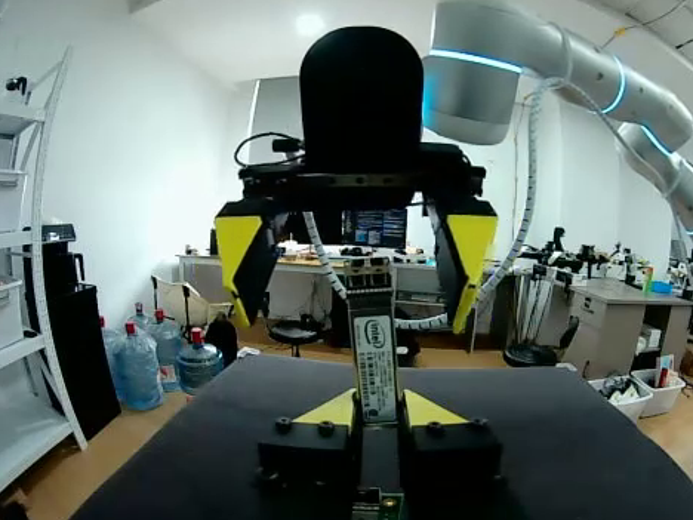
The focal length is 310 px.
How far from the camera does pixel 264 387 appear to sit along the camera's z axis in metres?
0.47

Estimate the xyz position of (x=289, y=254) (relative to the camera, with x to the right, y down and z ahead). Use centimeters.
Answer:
(-48.4, -5.2, 261.7)

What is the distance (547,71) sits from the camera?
236mm

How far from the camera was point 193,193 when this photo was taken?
2598 millimetres

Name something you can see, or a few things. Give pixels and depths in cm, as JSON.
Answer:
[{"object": "optical module", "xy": [375, 348], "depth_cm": 9.4}]

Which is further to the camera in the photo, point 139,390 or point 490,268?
point 490,268

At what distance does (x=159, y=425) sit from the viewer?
1.24 m

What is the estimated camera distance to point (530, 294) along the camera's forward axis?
217.3cm

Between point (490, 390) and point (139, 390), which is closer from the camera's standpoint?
point (490, 390)

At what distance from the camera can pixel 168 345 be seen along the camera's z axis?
1586 millimetres

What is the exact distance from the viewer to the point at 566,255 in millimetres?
1721

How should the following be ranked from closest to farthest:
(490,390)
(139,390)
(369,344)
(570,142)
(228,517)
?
(369,344), (228,517), (490,390), (139,390), (570,142)

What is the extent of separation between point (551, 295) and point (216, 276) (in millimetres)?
3085

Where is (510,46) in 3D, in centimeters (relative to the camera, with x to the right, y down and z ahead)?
(14.7, -20.7, 21.4)

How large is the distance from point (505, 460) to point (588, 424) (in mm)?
169

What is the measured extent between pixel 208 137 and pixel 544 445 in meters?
3.24

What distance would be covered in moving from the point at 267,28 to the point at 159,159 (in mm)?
1303

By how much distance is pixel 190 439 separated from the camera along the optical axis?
1.015ft
